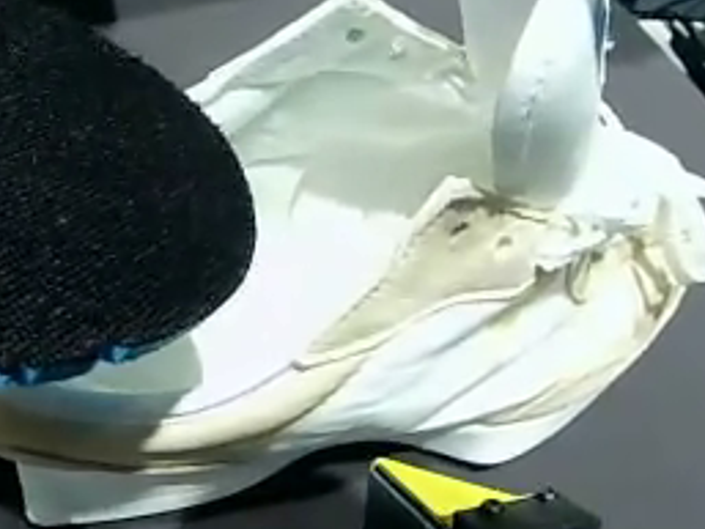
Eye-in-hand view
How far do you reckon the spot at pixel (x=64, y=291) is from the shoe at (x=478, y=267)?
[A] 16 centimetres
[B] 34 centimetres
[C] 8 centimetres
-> [C]
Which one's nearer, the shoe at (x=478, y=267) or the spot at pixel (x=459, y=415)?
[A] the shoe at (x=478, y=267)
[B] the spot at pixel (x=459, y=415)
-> [A]
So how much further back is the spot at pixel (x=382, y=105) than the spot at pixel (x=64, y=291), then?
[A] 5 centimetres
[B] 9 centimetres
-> [B]
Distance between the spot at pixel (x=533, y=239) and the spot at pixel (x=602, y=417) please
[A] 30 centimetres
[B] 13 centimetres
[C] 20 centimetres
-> [B]
